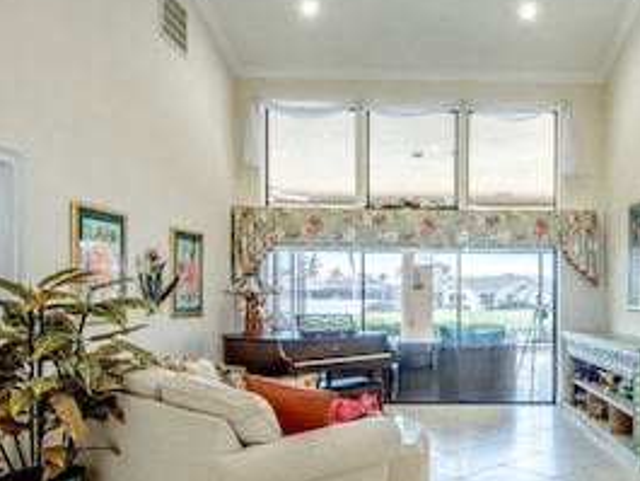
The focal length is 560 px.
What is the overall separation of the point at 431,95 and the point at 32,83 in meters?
4.13

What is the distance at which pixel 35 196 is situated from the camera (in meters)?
3.85

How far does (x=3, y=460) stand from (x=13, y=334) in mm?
762

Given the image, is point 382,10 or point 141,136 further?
point 382,10

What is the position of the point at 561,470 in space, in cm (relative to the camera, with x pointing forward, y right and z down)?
(372, 183, 173)

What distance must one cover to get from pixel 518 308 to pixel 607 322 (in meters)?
1.09

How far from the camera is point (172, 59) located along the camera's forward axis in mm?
5465

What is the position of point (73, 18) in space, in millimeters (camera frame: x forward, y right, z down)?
(4234, -1402, -1316)

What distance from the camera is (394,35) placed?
6.18 m

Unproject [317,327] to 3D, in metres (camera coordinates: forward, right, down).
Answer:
(6.38, 0.06, 1.01)

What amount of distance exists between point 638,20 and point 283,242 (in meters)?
4.28

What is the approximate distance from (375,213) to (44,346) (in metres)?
3.97

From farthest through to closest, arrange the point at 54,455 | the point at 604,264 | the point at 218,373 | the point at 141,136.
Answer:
the point at 604,264
the point at 141,136
the point at 218,373
the point at 54,455

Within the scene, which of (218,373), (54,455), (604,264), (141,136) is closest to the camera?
(54,455)

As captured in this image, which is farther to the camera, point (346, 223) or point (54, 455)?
point (346, 223)

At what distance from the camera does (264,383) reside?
305cm

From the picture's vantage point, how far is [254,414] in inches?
102

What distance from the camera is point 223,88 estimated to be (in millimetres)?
6789

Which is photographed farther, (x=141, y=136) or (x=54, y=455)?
(x=141, y=136)

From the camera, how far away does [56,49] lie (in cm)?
408

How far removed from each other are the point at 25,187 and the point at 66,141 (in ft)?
1.51

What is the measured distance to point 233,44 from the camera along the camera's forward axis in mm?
6825

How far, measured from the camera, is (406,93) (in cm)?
676
